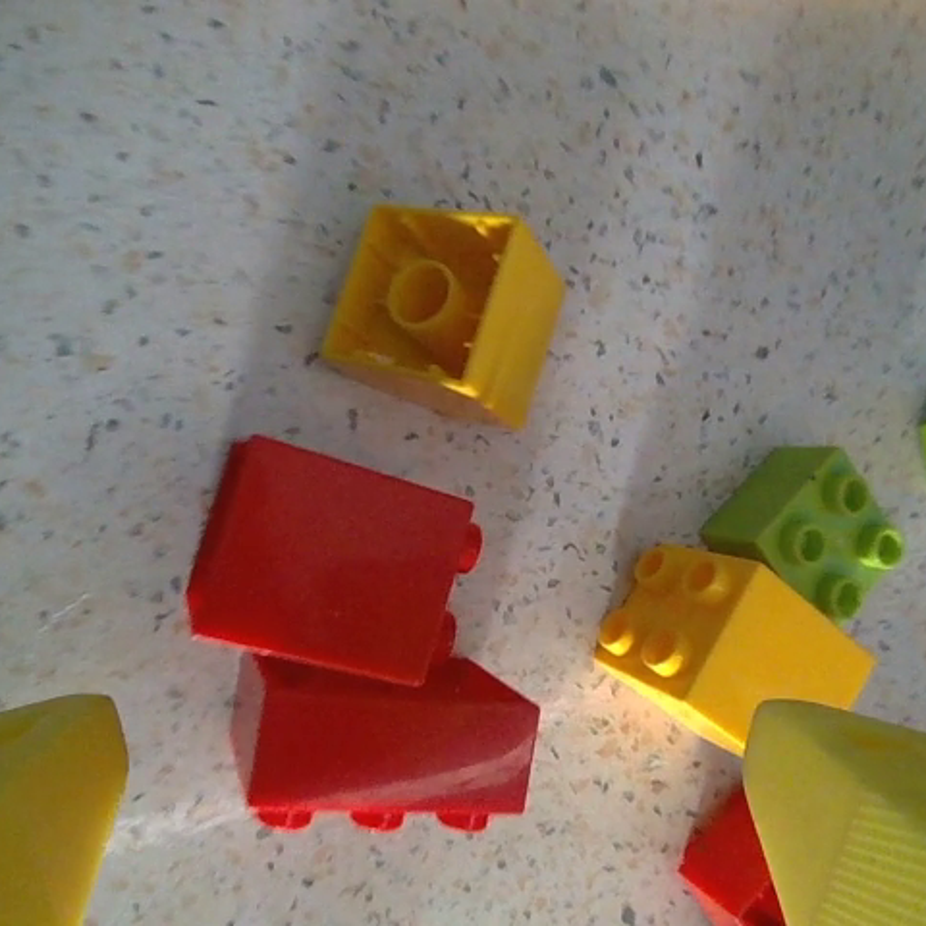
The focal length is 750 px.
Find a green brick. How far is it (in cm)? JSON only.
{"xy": [801, 516], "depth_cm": 16.5}
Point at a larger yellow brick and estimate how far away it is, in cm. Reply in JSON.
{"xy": [712, 635], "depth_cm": 14.3}
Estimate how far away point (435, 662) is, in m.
0.137
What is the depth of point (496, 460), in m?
0.161
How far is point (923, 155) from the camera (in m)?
0.200
